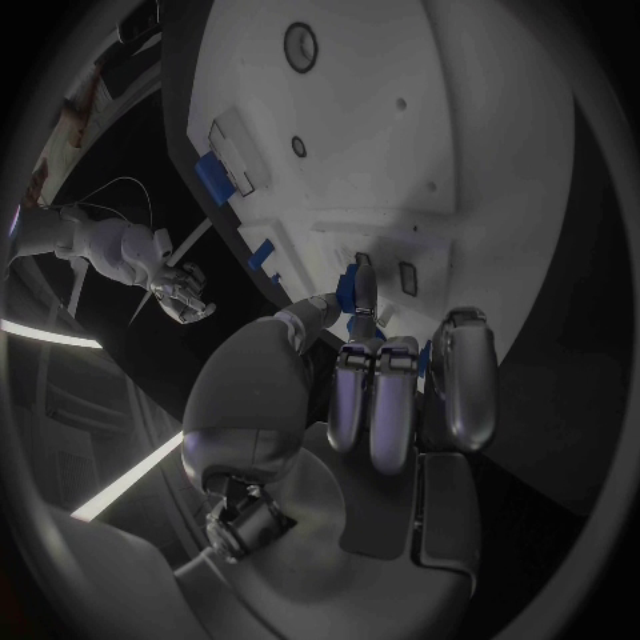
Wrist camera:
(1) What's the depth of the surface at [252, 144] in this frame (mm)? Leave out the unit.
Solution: 127
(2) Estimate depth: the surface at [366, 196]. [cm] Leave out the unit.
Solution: 9.2
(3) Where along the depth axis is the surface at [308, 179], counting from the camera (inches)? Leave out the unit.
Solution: 4.4
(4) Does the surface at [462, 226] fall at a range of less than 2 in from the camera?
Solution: no
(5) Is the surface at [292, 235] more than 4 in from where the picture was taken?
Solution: yes
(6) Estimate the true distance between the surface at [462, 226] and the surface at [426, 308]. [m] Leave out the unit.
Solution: 0.056
